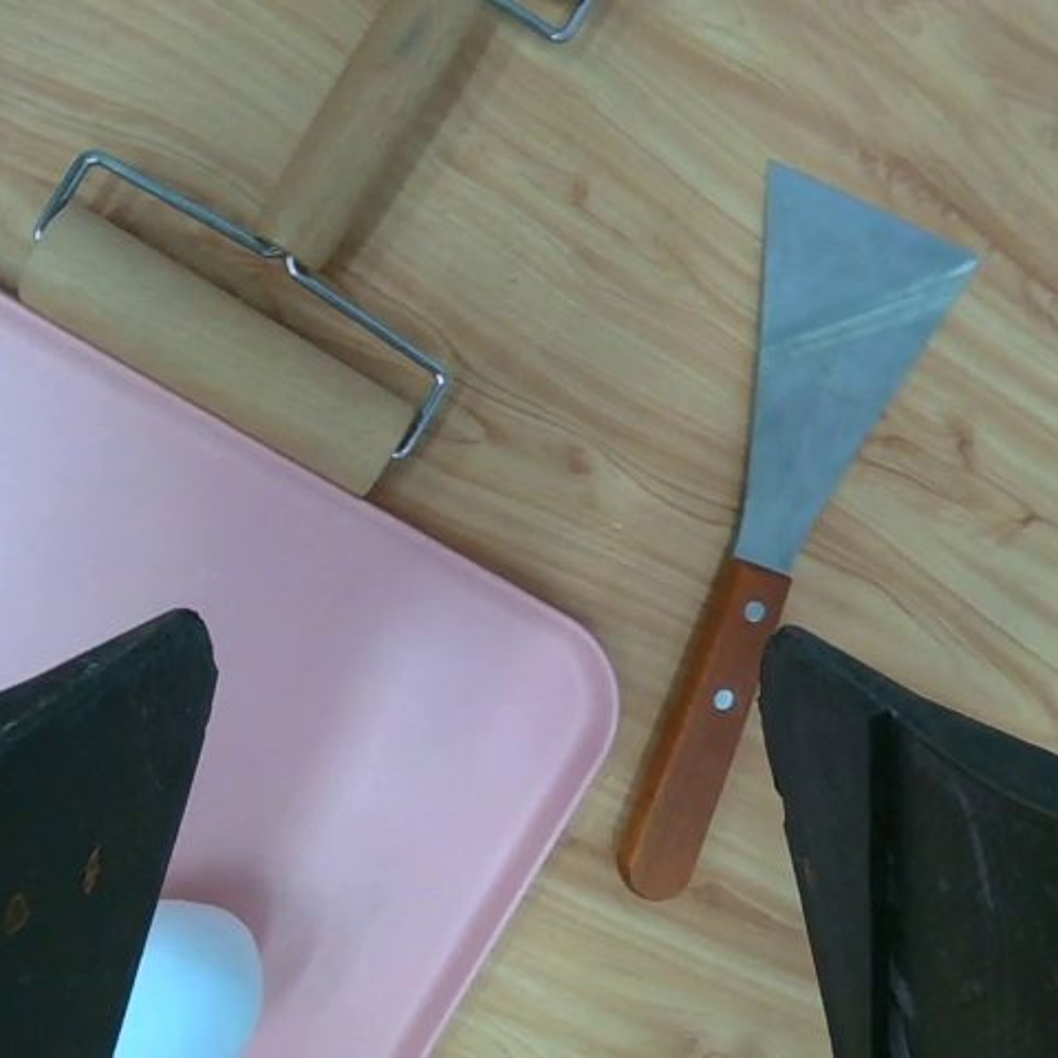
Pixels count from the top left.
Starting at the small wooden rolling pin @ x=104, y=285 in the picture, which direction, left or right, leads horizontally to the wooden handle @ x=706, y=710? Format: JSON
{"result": "right"}

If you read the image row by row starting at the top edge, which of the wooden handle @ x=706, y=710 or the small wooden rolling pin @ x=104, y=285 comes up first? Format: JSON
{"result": "the small wooden rolling pin"}

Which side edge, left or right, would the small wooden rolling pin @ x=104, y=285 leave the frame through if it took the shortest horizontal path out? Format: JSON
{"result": "left"}

